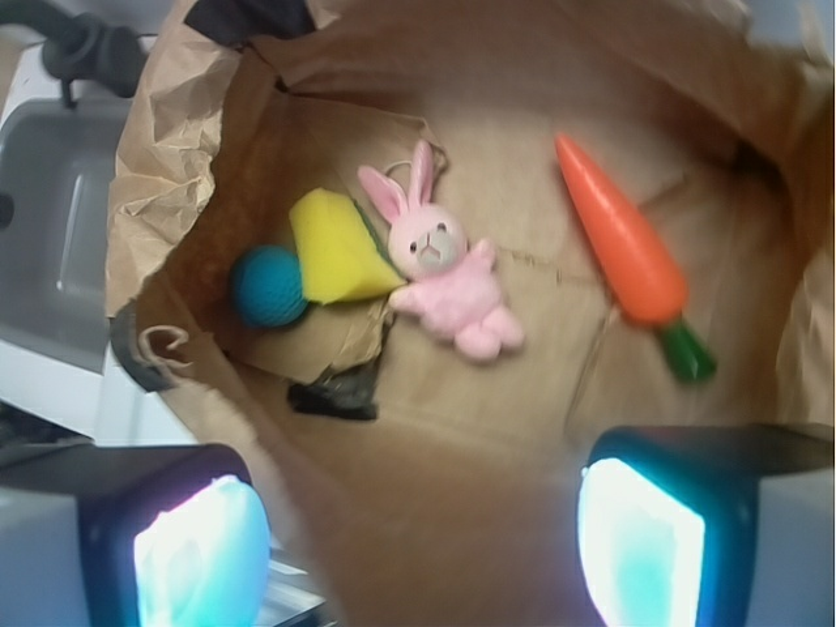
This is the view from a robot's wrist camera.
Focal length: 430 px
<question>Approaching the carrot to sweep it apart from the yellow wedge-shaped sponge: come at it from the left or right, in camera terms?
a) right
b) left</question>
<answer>b</answer>
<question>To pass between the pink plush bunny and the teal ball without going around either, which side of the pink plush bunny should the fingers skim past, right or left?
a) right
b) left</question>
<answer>b</answer>
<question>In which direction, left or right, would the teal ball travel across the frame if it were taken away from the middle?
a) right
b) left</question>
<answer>b</answer>
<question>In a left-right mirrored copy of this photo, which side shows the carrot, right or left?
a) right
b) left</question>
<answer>b</answer>
